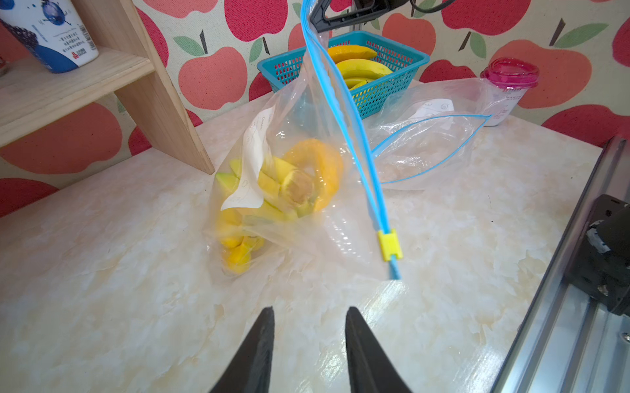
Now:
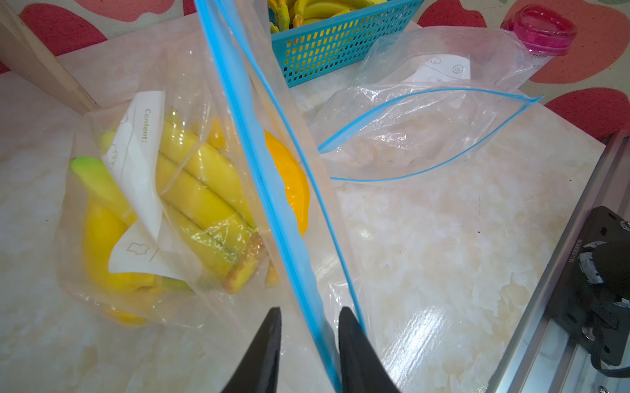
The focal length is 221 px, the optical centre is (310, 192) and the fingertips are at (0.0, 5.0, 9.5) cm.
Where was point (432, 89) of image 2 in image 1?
[426, 119]
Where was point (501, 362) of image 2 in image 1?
[527, 315]
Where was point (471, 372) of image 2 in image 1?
[501, 322]
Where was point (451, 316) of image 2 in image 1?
[477, 282]
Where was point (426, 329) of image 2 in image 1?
[457, 291]
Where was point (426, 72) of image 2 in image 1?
[423, 111]
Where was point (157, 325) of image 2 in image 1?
[258, 291]
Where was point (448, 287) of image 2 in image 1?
[471, 262]
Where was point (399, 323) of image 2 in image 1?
[434, 287]
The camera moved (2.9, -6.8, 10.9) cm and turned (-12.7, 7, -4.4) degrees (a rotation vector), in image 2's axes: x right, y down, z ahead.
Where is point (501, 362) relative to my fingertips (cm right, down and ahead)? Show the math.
Match in image 1: (527, 315)
Lens distortion: small
Without the rotation = (527, 315) rotated by (12.7, -7, 4.4) degrees = (457, 261)
Shift in y = 261 - 362 = -101 px
Pixels from centre = 261 - 192 = 69 px
Depth = (focal length * move down - pixels from centre * move ahead) / shift = (221 * (-6.8) - 69 * 10.9) / (-101) = (-1502.8 - 752.1) / (-101) = -2254.9 / (-101) = 22.3 cm
Right of the camera ≈ 19.3 cm
Down from the camera ≈ 16.2 cm
Offset = (right, down, depth) - fingertips = (19.3, 16.2, 22.3) - (0.0, 5.0, 9.5) = (19.3, 11.2, 12.8) cm
Would the fingertips close on that exact spot? no
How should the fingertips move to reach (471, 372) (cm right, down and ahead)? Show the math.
Match in image 1: (501, 322)
Lens distortion: small
Without the rotation = (501, 322) rotated by (12.7, -7, 4.4) degrees = (437, 266)
Shift in y = 266 - 372 = -106 px
Pixels from centre = 266 - 192 = 74 px
Depth = (focal length * move down - pixels from centre * move ahead) / shift = (221 * (-6.8) - 74 * 10.9) / (-106) = (-1502.8 - 806.6) / (-106) = -2309.4 / (-106) = 21.8 cm
Right of the camera ≈ 15.9 cm
Down from the camera ≈ 16.7 cm
Offset = (right, down, depth) - fingertips = (15.9, 16.7, 21.8) - (0.0, 5.0, 9.5) = (15.9, 11.7, 12.3) cm
Would the fingertips close on that exact spot? no
